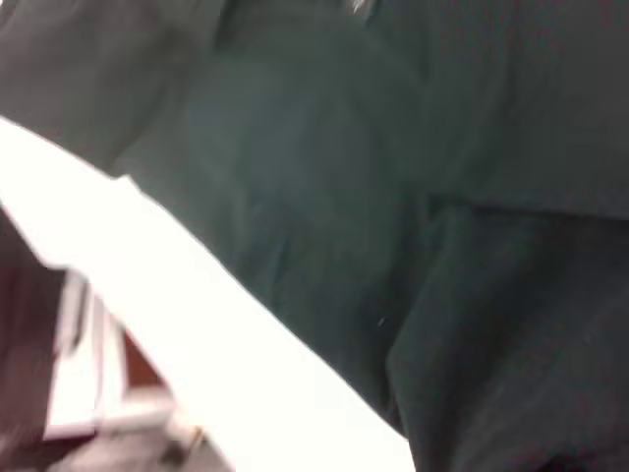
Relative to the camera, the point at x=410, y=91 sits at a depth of 26.1 centimeters.
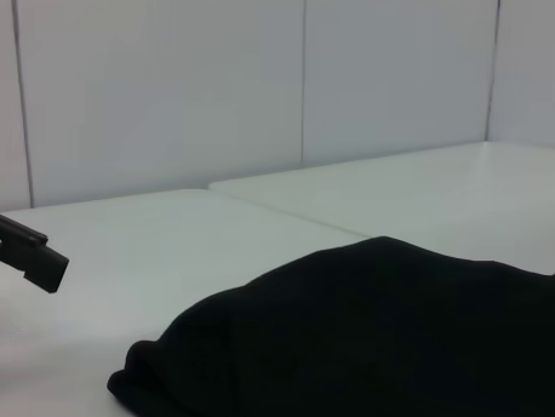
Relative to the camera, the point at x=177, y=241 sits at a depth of 69.5 centimeters.
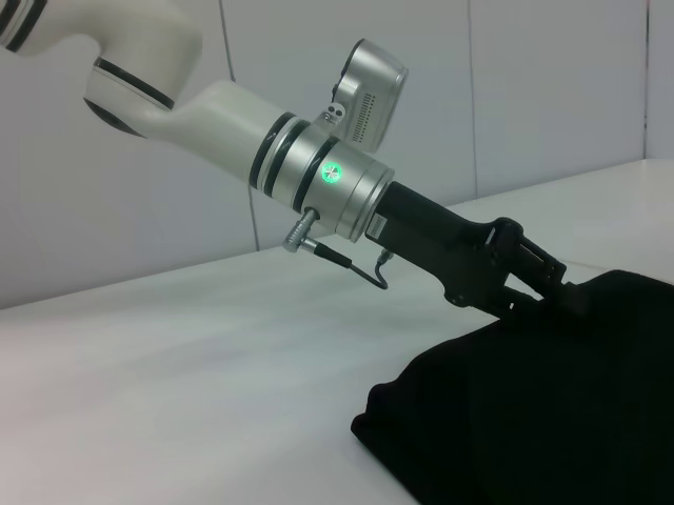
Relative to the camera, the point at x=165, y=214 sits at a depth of 83.2 centimeters.
